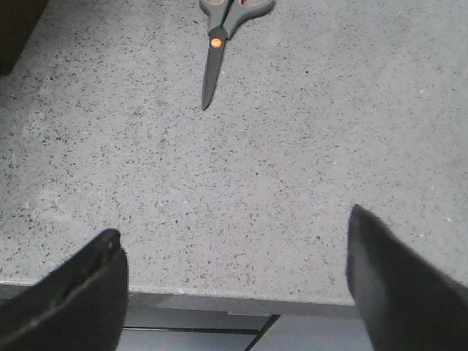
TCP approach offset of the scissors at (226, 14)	0.348 m.
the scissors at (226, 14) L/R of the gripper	Left.
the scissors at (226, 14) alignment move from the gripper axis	Left by 0.011 m and up by 0.049 m.
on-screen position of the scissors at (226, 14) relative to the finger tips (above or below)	Above.
